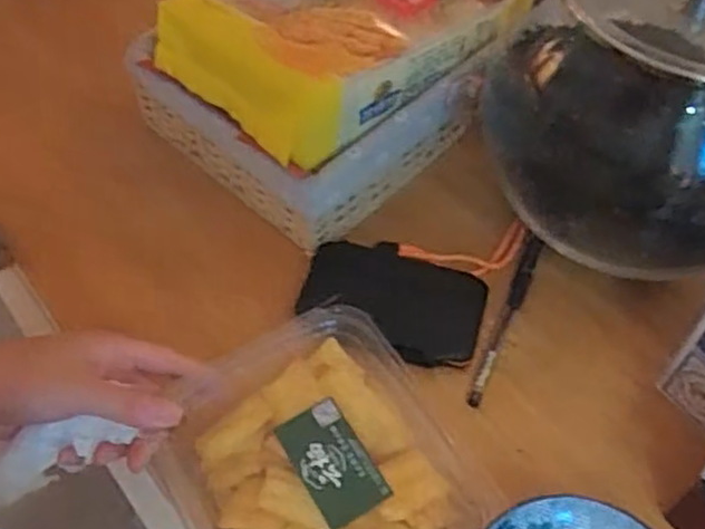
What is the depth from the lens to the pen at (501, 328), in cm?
52.9
